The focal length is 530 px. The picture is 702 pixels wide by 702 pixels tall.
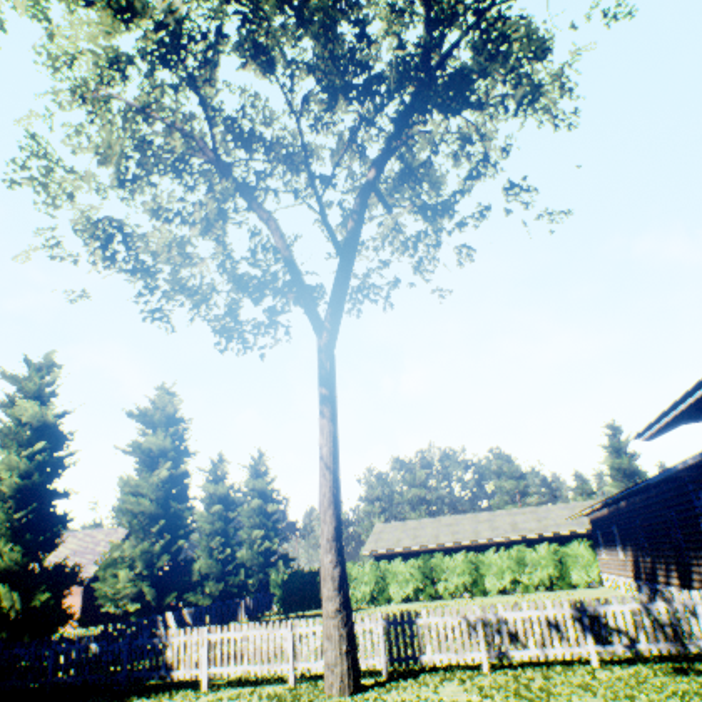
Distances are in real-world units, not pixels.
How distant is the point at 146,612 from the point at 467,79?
2785cm

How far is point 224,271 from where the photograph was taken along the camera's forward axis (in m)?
15.9

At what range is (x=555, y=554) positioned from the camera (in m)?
36.9

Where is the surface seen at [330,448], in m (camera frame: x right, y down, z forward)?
(-0.54, 2.50, 13.80)

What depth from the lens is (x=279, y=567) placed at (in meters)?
40.2

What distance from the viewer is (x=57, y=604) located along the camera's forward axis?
2199cm

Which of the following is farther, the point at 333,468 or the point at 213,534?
the point at 213,534

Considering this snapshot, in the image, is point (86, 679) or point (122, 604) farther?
point (122, 604)

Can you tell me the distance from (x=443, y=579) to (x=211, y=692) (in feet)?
85.9

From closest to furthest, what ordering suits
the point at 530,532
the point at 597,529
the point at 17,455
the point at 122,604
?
the point at 17,455, the point at 122,604, the point at 597,529, the point at 530,532

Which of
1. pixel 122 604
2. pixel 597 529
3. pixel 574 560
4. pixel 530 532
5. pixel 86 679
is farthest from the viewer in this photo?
pixel 530 532

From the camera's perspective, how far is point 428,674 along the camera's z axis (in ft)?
42.5

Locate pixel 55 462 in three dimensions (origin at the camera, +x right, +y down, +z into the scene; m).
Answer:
(-12.76, 4.79, 23.16)

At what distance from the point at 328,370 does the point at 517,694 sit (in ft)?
27.1

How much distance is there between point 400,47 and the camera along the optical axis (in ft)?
49.2

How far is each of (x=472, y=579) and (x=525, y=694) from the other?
28.3 metres

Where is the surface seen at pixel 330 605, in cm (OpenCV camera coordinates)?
(-49, 590, 1252)

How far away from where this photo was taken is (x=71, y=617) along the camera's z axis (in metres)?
21.2

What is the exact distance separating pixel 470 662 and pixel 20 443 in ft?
62.8

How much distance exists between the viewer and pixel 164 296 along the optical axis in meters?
16.5

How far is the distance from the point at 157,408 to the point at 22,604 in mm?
13938

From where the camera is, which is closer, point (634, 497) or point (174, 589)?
point (634, 497)

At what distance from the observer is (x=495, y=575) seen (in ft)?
119
